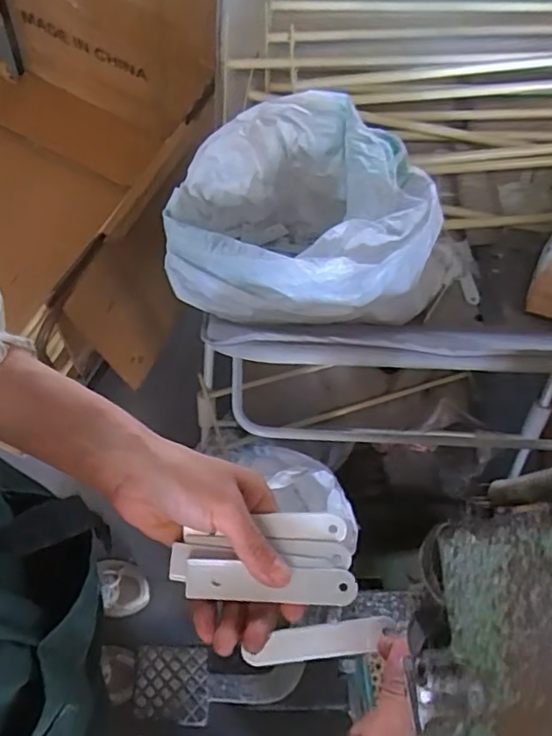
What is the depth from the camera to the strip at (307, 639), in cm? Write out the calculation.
Edge pixels: (241, 650), (390, 629)
True span parallel to the image plane ≈ 8.6 cm
Span in the image = √((390 - 241)² + (650 - 629)²) = 150 px
Focal length ≈ 580 px
Depth = focal length × true span / span in the image = 580 × 8.6 / 150 = 33.3 cm
